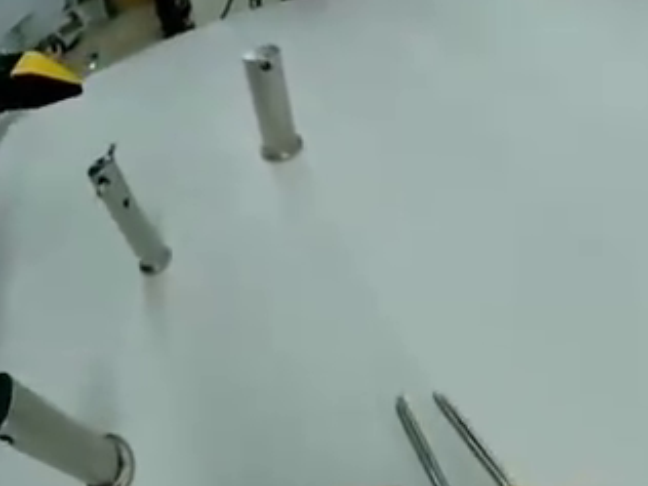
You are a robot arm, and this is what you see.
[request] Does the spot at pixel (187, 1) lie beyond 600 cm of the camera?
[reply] Nope.
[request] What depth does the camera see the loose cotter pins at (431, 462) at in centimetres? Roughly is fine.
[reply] 12 cm.
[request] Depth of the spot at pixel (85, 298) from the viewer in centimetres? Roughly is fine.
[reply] 21 cm.
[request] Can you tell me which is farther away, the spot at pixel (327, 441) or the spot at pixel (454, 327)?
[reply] The spot at pixel (454, 327).
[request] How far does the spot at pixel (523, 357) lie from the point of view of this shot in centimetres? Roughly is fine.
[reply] 14 cm.
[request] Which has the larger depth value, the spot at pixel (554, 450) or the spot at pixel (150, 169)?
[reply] The spot at pixel (150, 169).
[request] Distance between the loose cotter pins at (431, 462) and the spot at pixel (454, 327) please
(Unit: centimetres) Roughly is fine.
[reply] 5 cm.
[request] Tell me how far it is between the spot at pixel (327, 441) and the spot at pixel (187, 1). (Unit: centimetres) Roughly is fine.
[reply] 373 cm.
